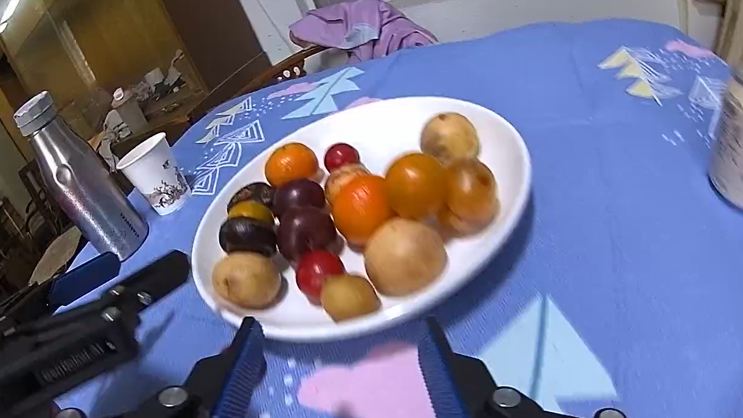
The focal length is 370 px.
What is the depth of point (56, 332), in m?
0.111
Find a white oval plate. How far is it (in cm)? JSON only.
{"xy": [381, 130], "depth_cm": 34.3}
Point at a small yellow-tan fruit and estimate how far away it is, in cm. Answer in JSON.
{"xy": [405, 256], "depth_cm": 19.2}
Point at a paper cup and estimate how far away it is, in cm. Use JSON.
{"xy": [149, 166], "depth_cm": 38.2}
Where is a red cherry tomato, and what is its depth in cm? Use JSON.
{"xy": [317, 265], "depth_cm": 21.1}
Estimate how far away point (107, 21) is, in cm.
110.8
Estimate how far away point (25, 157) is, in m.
3.009
